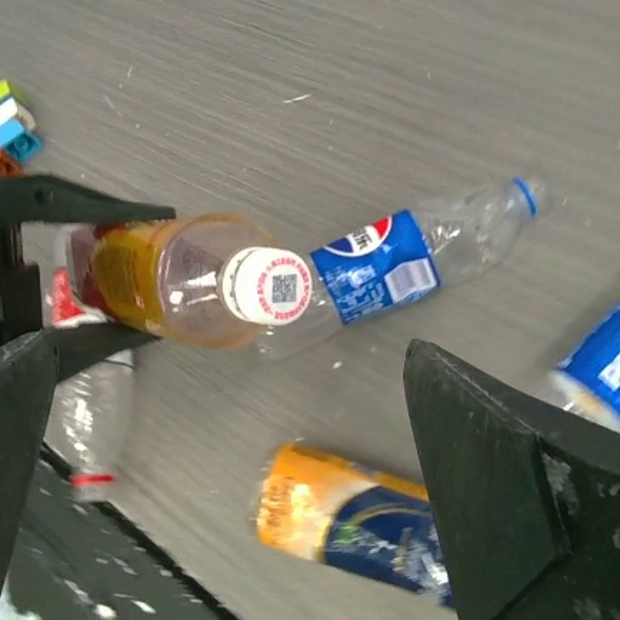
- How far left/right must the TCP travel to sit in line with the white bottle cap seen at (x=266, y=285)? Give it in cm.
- 1.3 cm right
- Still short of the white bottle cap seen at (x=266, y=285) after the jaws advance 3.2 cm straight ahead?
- yes
